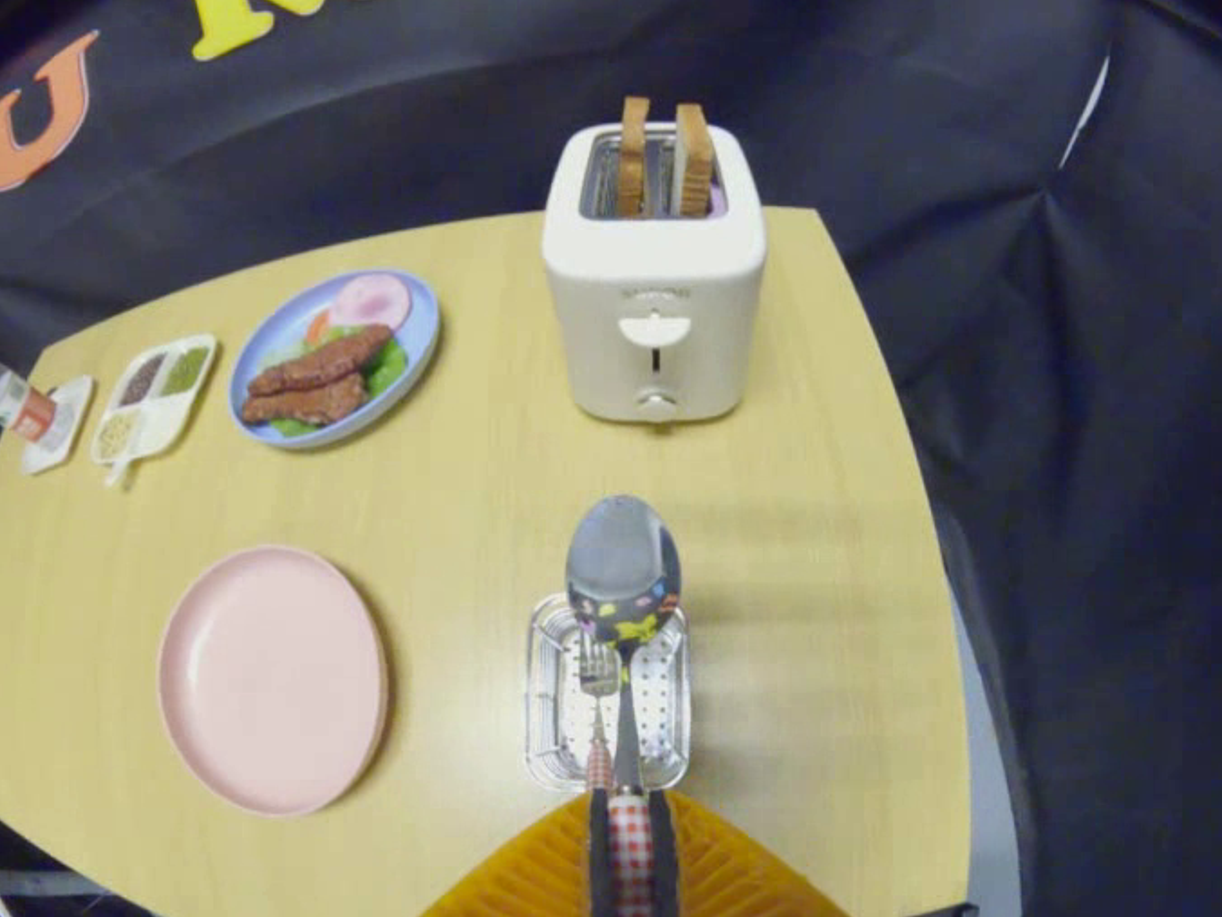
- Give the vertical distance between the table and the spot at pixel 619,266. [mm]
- 166 mm.
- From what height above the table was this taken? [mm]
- 370 mm.
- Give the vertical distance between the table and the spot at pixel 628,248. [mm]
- 170 mm.
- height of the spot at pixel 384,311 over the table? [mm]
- 19 mm.
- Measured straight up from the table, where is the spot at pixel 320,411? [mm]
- 37 mm.
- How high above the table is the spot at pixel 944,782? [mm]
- 0 mm.
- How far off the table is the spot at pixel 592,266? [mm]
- 165 mm.
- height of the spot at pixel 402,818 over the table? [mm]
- 0 mm.
